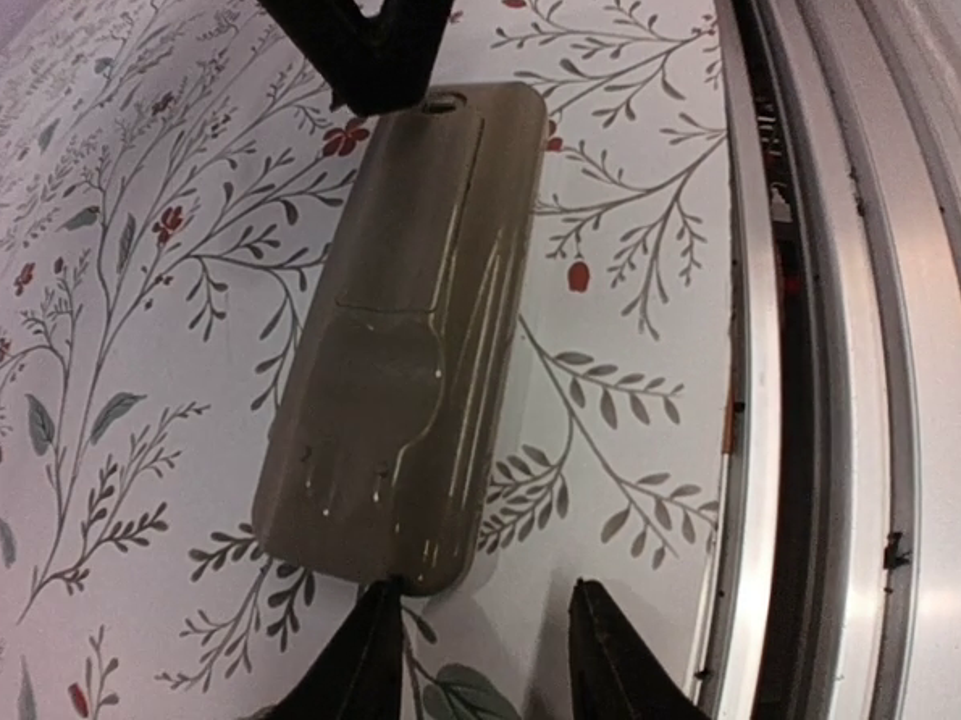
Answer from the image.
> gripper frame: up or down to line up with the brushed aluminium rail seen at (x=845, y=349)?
up
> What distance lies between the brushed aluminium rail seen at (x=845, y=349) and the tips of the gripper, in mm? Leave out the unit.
98
